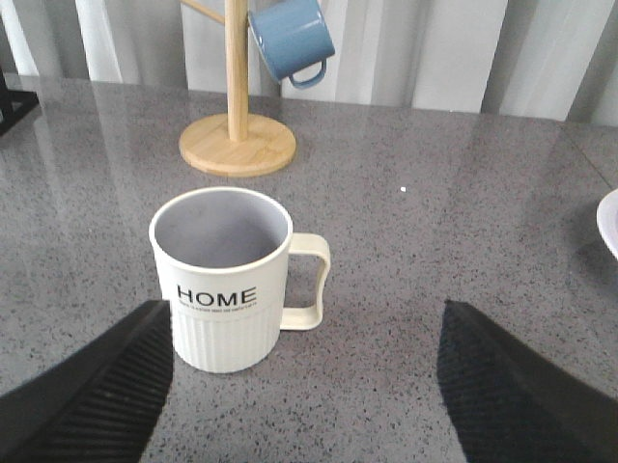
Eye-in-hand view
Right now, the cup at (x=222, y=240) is 23 cm from the gripper tips.
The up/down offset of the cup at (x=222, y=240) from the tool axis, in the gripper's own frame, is 6 cm down.
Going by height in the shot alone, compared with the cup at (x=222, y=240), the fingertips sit lower.
